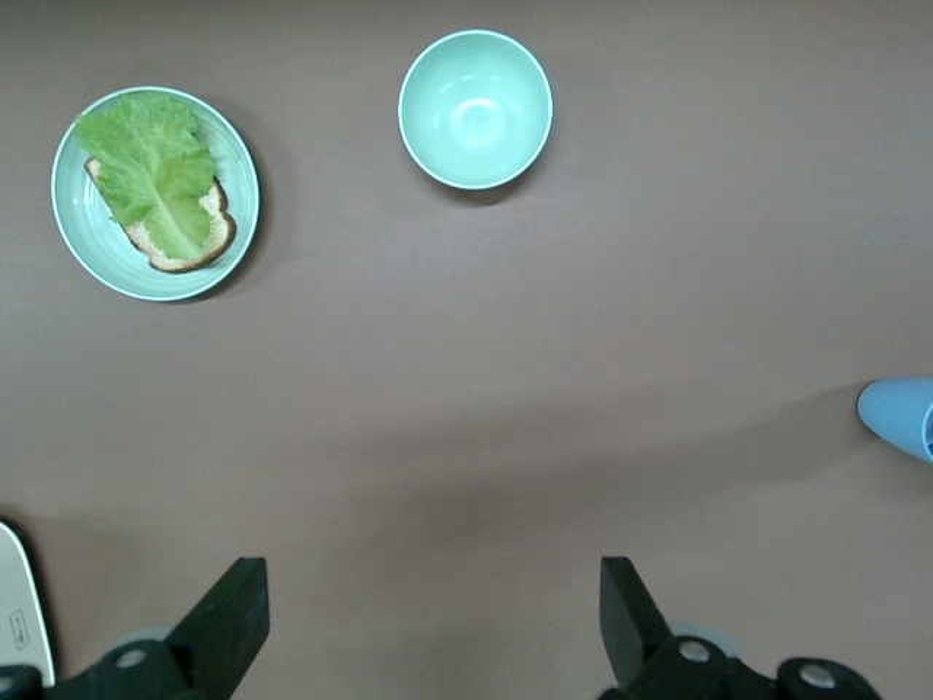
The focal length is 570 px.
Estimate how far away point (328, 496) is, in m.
0.582
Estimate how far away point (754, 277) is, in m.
0.548
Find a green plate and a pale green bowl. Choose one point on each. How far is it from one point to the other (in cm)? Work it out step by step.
Green plate: pixel (95, 239), depth ≈ 54.5 cm
Pale green bowl: pixel (474, 101), depth ≈ 52.3 cm
Difference across the image ≈ 38.9 cm
Depth difference = 54.5 - 52.3 = 2.2 cm
Straight-line distance = √(difference across the image² + depth difference²) = √(38.9² + 2.2²) = 39.0 cm
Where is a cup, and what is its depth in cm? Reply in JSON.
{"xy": [895, 407], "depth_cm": 50.0}
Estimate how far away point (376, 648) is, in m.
0.600
